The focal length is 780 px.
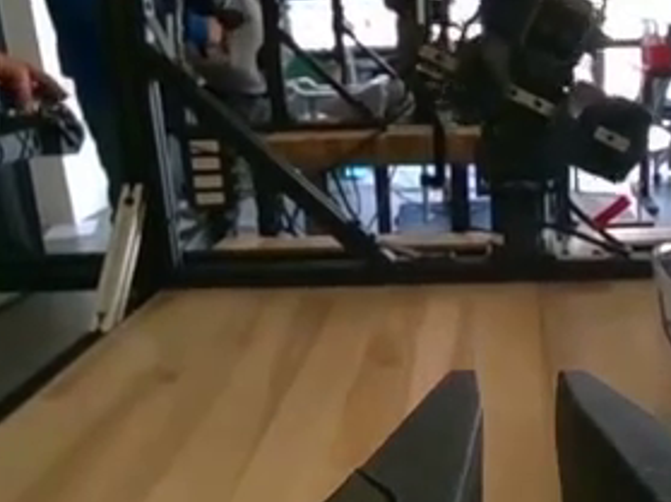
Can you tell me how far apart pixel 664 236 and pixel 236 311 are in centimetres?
44.2

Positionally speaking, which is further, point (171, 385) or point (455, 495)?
point (171, 385)

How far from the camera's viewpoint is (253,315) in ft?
2.419

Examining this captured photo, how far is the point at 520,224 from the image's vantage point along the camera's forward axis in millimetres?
754

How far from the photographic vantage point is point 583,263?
75.1 centimetres

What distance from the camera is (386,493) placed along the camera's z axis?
0.069 meters

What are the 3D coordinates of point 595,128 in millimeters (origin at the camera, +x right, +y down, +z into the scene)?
(195, -92, 572)

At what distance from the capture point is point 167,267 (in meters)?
0.825

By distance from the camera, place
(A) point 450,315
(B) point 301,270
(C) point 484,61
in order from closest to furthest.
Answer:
1. (C) point 484,61
2. (A) point 450,315
3. (B) point 301,270

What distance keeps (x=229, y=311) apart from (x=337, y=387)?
213 millimetres

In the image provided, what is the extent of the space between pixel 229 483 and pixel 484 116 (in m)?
0.314

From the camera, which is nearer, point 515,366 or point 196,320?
point 515,366

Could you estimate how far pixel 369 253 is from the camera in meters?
0.792

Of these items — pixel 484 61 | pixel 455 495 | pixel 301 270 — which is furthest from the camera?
pixel 301 270

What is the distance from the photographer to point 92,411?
1.886ft

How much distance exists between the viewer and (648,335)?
24.10 inches

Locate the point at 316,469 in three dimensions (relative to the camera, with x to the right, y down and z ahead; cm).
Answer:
(-1.0, 12.9, 46.5)

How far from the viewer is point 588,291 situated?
2.368 ft

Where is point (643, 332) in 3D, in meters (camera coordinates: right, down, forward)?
(0.252, 0.067, 0.613)

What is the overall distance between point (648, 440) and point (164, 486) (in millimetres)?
426

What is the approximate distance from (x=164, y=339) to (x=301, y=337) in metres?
0.119

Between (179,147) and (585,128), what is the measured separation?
409 mm

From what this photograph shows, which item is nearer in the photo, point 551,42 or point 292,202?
point 551,42
